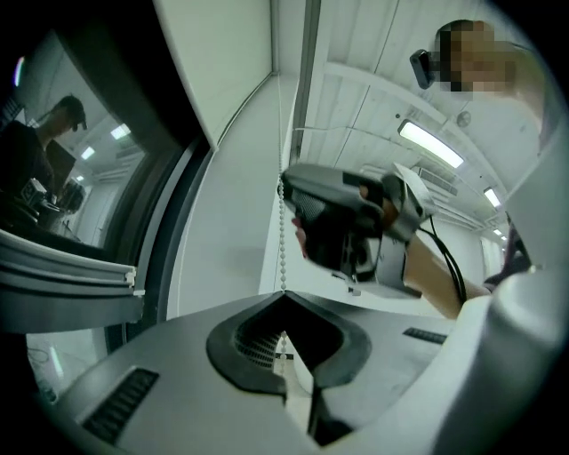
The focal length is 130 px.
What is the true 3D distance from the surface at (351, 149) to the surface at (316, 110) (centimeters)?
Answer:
approximately 80.0 centimeters
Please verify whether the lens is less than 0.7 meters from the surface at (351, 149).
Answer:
no
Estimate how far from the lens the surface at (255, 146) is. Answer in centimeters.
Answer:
approximately 39.8 centimeters
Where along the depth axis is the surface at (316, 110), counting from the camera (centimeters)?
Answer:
approximately 110.7 centimeters
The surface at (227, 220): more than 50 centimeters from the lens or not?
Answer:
no
